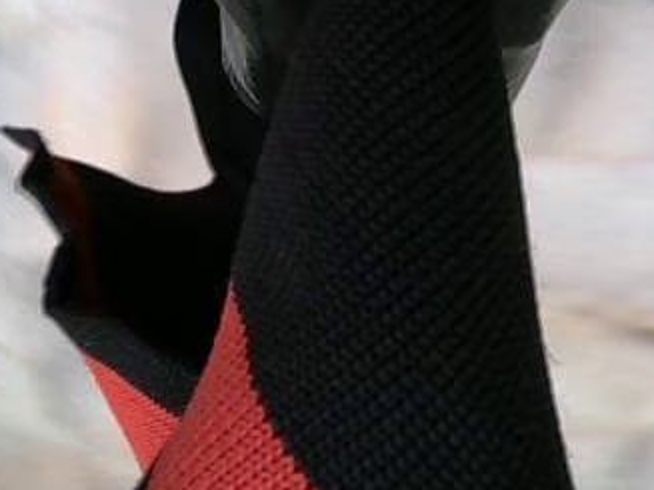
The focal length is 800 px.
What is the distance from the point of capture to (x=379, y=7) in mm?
55

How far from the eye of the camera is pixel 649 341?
39.33 inches

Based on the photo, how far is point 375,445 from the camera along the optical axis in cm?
5.7

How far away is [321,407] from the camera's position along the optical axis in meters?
0.058

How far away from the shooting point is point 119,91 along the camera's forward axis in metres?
0.842

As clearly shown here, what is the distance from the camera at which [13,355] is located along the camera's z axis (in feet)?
3.381

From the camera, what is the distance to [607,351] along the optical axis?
1.008 metres

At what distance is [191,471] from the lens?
6.3cm
